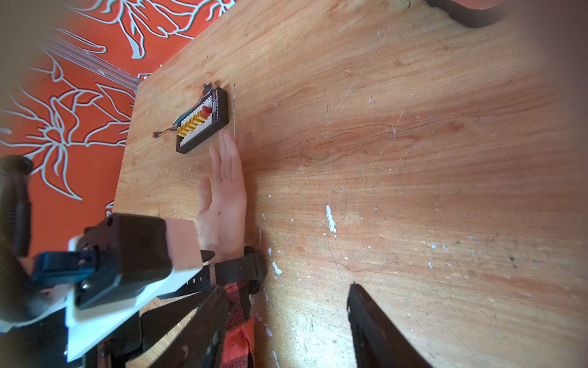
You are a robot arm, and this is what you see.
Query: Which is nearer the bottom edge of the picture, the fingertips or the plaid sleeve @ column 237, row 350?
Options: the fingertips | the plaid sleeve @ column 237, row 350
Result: the plaid sleeve @ column 237, row 350
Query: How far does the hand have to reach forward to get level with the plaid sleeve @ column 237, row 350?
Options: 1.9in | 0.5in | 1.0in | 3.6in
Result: 1.9in
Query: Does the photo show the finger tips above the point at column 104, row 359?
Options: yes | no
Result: yes
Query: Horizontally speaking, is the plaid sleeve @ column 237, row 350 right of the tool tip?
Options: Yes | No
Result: No
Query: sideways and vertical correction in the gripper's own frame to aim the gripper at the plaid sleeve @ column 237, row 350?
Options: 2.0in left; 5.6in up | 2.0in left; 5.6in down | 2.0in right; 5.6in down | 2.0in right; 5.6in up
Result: 2.0in left; 5.6in down
